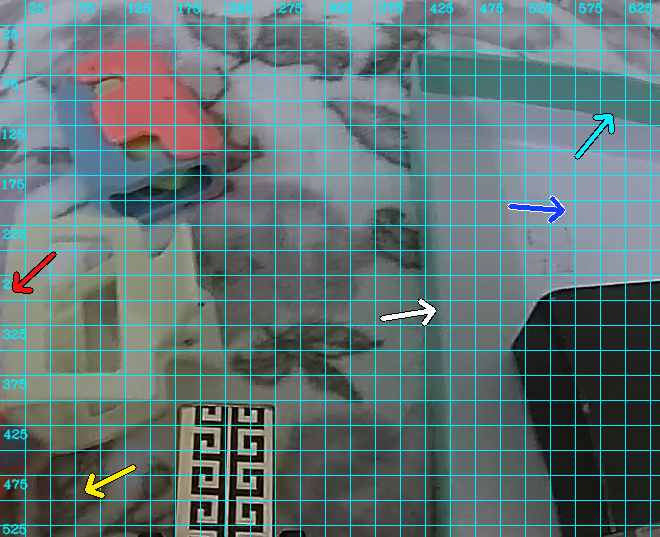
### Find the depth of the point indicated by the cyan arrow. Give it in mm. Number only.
180

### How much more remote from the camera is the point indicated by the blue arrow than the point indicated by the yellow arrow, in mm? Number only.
47

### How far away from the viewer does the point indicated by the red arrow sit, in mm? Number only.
123

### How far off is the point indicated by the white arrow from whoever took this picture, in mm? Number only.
137

